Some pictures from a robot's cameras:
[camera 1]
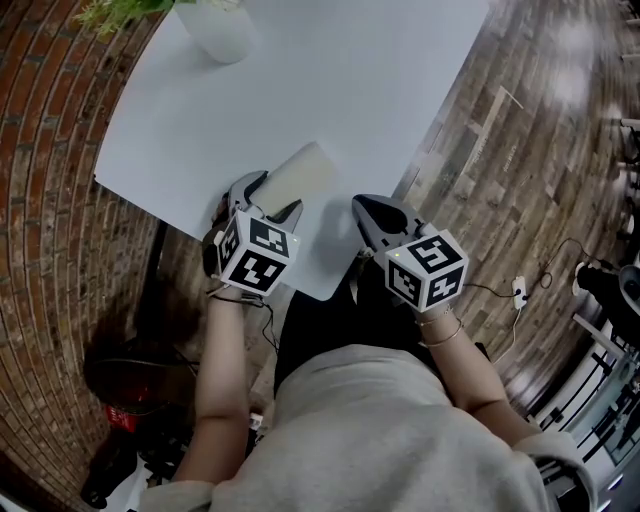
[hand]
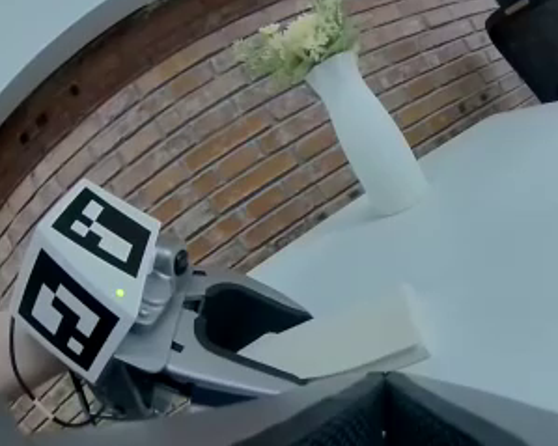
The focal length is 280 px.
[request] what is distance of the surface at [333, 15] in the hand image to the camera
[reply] Somewhere near 30.2 cm.
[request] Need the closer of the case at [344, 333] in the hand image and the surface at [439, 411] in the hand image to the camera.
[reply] I'd say the surface at [439, 411] in the hand image.
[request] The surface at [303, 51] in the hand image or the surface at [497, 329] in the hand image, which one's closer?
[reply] I'd say the surface at [497, 329] in the hand image.
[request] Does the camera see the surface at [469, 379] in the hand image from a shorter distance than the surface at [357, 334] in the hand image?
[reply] yes
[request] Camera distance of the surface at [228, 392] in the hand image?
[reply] 16.7 cm from the camera.
